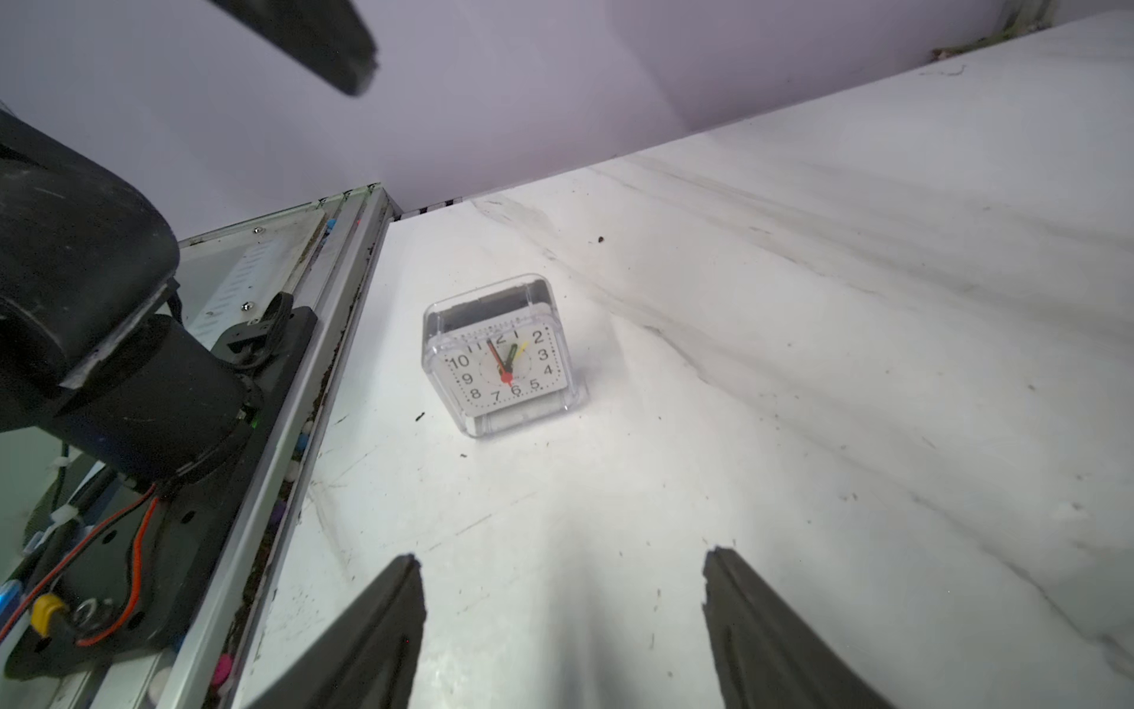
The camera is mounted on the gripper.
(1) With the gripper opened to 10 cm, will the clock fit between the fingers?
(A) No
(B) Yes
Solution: B
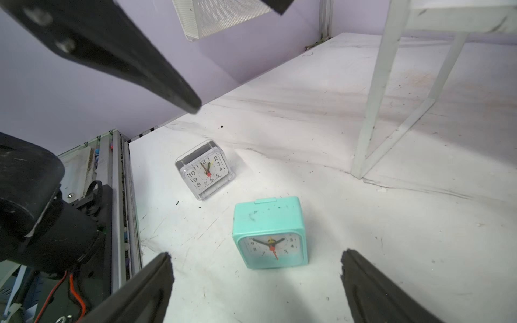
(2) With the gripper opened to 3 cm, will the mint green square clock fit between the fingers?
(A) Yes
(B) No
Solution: B
